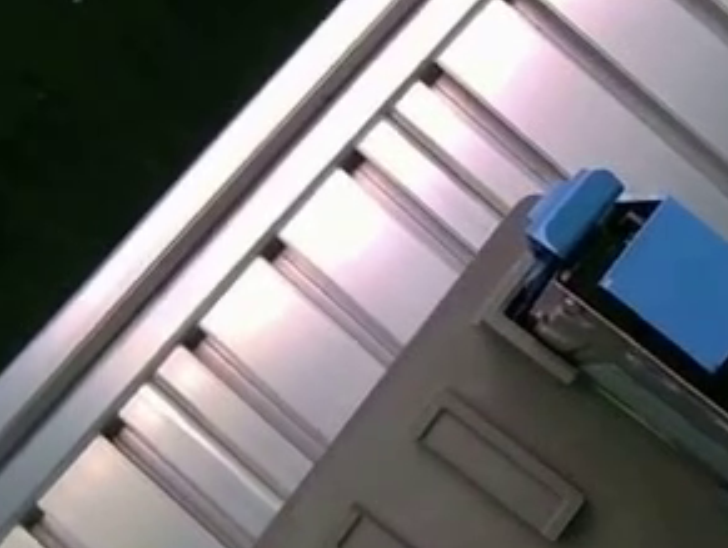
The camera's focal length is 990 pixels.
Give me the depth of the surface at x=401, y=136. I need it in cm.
about 33.9 centimetres
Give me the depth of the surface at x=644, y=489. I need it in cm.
about 30.7 centimetres
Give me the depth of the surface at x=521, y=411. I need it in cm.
about 31.4 centimetres
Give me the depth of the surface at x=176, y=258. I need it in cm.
about 34.8 centimetres
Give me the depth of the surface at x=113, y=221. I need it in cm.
about 121.8 centimetres
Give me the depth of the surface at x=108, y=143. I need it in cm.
about 122.6 centimetres
